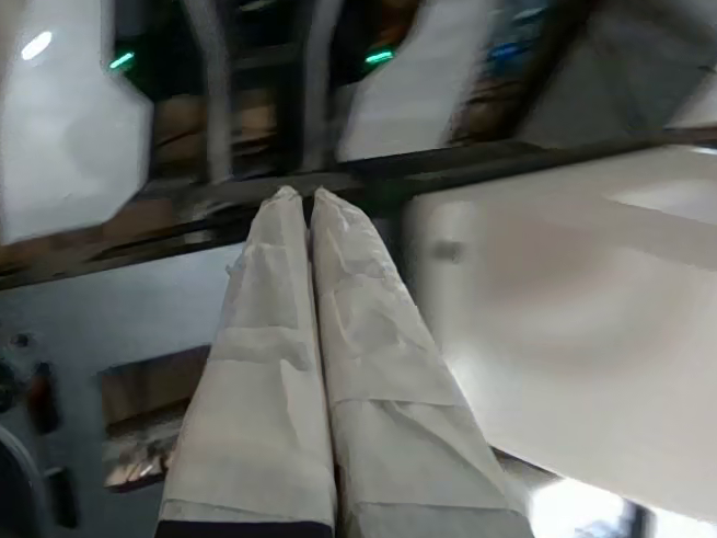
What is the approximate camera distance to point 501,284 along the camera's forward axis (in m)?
0.331

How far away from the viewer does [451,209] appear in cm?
34.1

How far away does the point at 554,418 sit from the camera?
0.327 metres

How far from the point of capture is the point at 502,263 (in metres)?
0.330

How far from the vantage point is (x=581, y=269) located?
0.309m

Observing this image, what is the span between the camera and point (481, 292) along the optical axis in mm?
338

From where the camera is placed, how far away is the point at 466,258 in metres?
0.341
